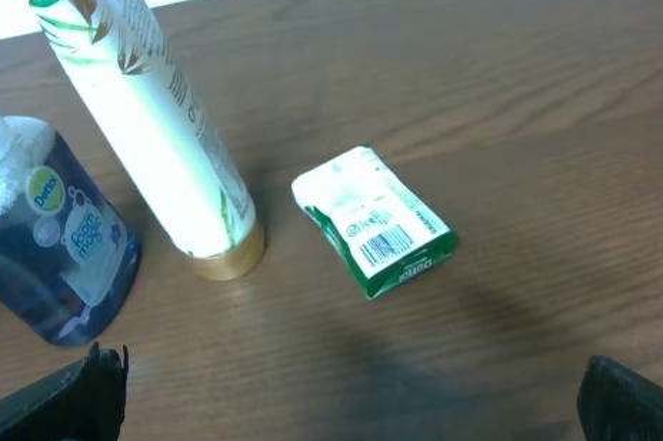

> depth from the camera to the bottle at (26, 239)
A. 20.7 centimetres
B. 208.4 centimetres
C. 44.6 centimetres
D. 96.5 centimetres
A
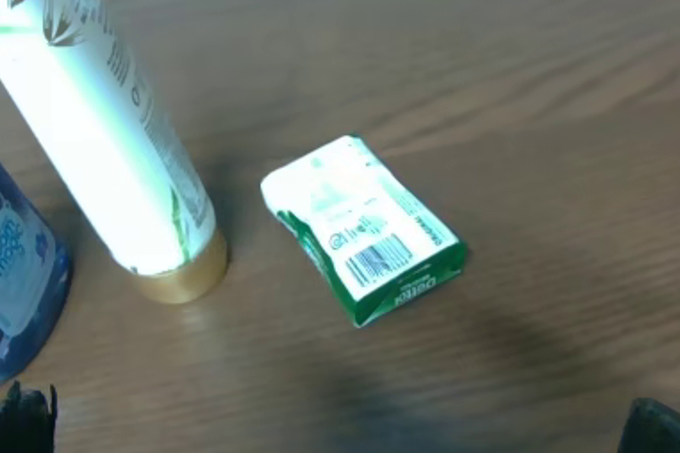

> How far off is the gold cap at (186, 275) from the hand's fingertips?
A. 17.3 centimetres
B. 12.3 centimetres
A
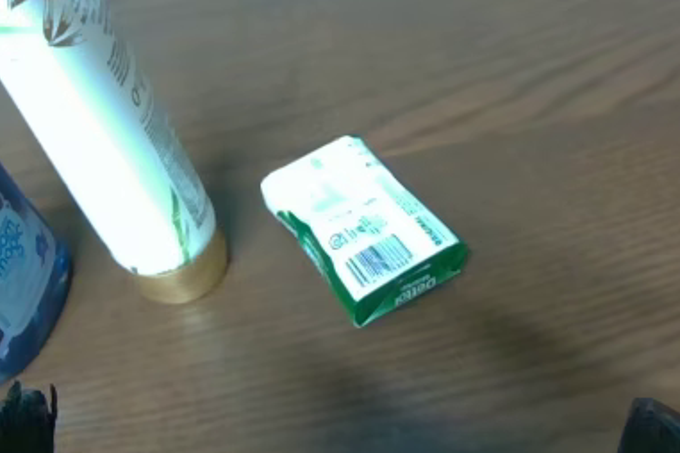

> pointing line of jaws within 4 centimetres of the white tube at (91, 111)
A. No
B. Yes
A
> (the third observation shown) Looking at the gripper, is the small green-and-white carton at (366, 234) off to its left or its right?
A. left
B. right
B
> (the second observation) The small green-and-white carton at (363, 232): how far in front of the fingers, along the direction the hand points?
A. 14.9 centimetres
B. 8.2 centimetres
A
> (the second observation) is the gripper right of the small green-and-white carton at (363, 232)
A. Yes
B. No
B
